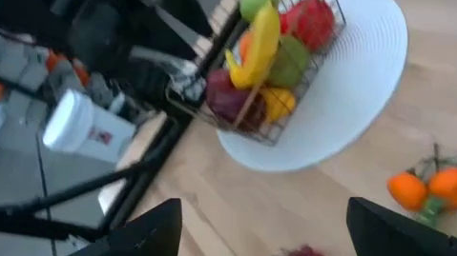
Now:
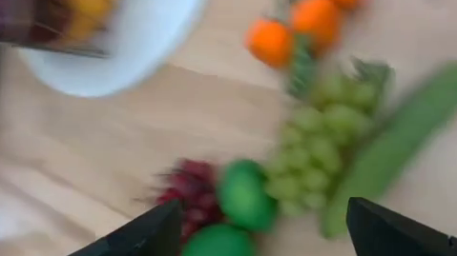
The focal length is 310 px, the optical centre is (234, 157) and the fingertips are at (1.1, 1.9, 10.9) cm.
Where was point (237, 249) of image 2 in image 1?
out of view
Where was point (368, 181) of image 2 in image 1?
out of view
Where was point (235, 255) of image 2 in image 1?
out of view
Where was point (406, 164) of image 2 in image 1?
out of view
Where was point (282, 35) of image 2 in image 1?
[420, 191]
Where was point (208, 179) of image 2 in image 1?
out of view
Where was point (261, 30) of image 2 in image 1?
[404, 182]
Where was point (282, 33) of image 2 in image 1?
[421, 189]
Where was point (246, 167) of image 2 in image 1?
out of view
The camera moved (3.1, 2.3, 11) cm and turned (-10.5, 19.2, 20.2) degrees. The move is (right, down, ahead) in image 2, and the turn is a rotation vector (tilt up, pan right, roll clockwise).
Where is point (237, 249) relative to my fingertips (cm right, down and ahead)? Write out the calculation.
In image 1: out of view, so can't triangulate
Depth ~ 26.4 cm
Right of the camera ~ 0.3 cm
Down from the camera ~ 8.0 cm
Offset = (right, down, depth) - fingertips = (0.3, 8.0, 26.4) - (1.1, 1.9, 10.9) = (-0.8, 6.1, 15.5) cm
Is that point where the fingertips would close? no
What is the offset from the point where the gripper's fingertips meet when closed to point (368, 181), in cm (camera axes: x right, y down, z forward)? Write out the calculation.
In image 1: out of view, so can't triangulate
Depth ~ 22.7 cm
Right of the camera = (x - centre x) * depth / focal length = (368 - 234) * 22.7 / 310 = 9.8 cm
Down from the camera = (y - centre y) * depth / focal length = (181 - 157) * 22.7 / 310 = 1.8 cm
Offset = (right, down, depth) - fingertips = (9.8, 1.8, 22.7) - (1.1, 1.9, 10.9) = (8.7, -0.1, 11.8) cm
Is that point where the fingertips would close? no
